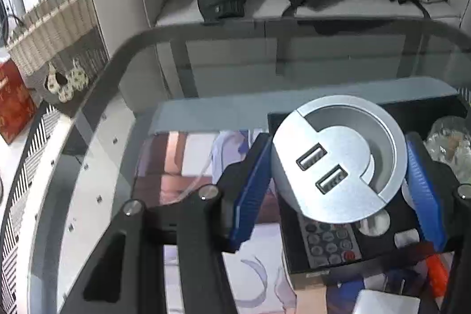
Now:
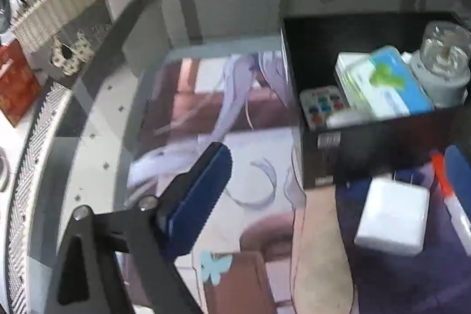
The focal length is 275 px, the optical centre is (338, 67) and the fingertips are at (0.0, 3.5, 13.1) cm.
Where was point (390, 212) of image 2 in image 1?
out of view
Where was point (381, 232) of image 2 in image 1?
out of view
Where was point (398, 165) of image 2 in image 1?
[390, 265]
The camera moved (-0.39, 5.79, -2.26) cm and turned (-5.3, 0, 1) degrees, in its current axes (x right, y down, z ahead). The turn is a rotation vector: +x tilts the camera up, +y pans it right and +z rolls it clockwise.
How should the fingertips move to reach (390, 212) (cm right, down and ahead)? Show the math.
Match in image 1: out of view, so can't triangulate
Estimated depth: about 15.1 cm
Right of the camera: about 3.2 cm
Down from the camera: about 9.0 cm
Offset = (right, down, depth) - fingertips = (3.2, 9.0, 15.1) - (0.0, 3.5, 13.1) = (3.2, 5.5, 2.0) cm
Would the fingertips close on that exact spot? no
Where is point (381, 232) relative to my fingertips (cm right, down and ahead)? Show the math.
Match in image 1: out of view, so can't triangulate
Estimated depth: about 14.0 cm
Right of the camera: about 2.5 cm
Down from the camera: about 9.8 cm
Offset = (right, down, depth) - fingertips = (2.5, 9.8, 14.0) - (0.0, 3.5, 13.1) = (2.5, 6.3, 0.9) cm
Would the fingertips close on that exact spot? no
